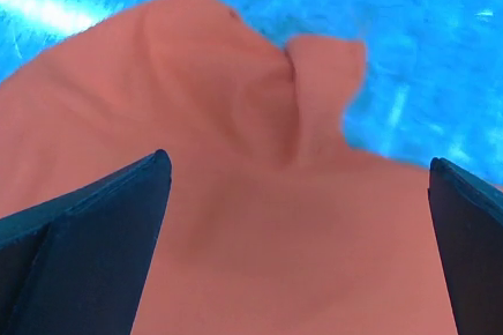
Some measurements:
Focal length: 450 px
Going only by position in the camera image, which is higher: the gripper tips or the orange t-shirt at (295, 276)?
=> the gripper tips
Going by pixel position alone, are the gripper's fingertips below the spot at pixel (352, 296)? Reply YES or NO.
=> NO
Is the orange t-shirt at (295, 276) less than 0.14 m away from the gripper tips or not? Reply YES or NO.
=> NO
